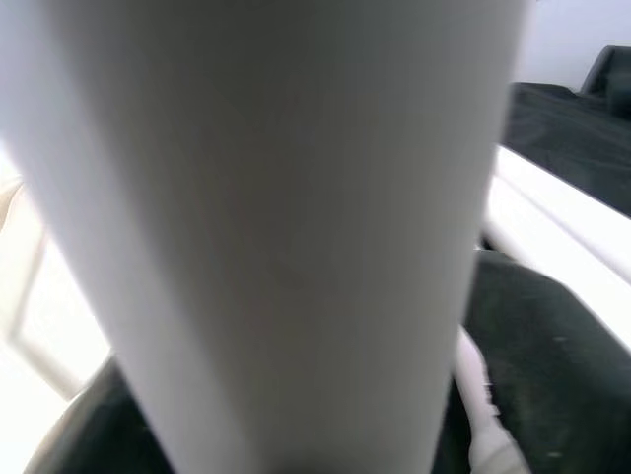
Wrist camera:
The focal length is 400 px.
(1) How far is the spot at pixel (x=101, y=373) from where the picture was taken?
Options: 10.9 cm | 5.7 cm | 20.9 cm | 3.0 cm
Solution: 5.7 cm
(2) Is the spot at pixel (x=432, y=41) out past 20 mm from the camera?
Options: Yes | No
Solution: Yes
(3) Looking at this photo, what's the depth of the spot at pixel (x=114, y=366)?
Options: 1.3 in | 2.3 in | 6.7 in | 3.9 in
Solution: 2.3 in
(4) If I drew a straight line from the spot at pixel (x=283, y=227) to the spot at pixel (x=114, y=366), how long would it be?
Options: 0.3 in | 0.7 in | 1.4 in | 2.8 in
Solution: 1.4 in
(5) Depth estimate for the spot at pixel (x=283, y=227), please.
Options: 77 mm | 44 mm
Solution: 44 mm
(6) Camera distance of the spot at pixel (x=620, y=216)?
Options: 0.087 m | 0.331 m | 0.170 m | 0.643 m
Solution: 0.170 m
